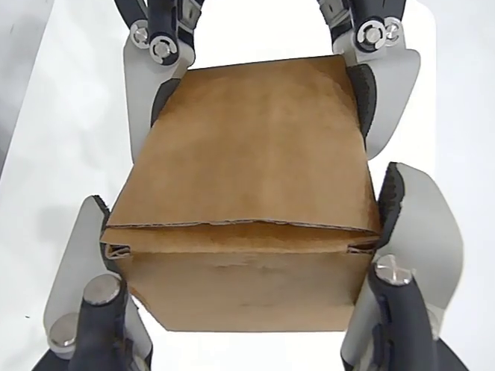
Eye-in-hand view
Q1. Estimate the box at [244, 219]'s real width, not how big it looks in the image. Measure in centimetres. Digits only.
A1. 7.5

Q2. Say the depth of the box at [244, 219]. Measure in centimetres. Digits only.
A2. 9.9

